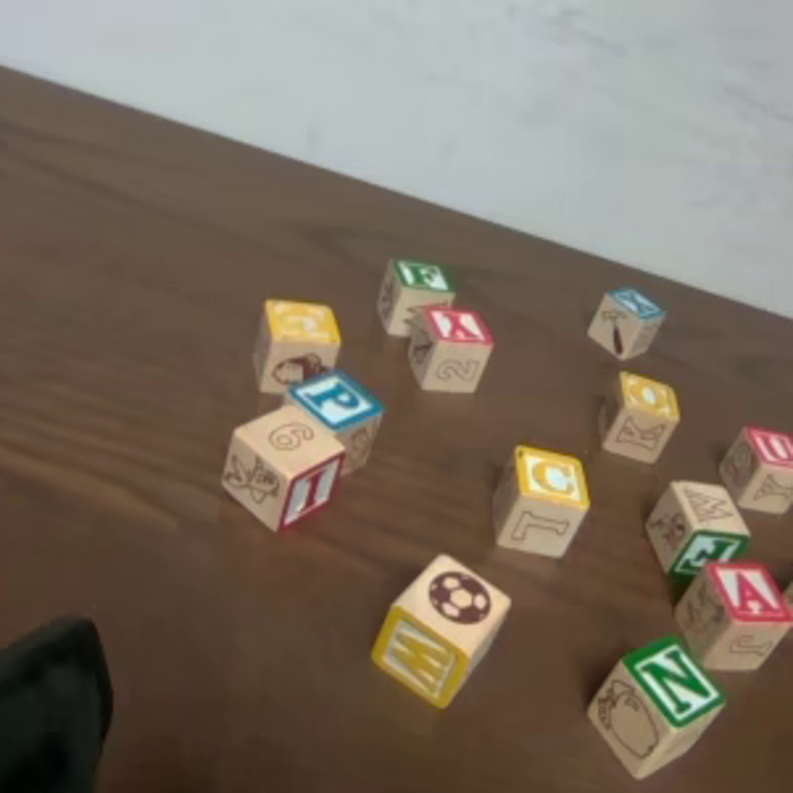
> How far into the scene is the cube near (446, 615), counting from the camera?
about 0.27 m
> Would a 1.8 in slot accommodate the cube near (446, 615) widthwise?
yes
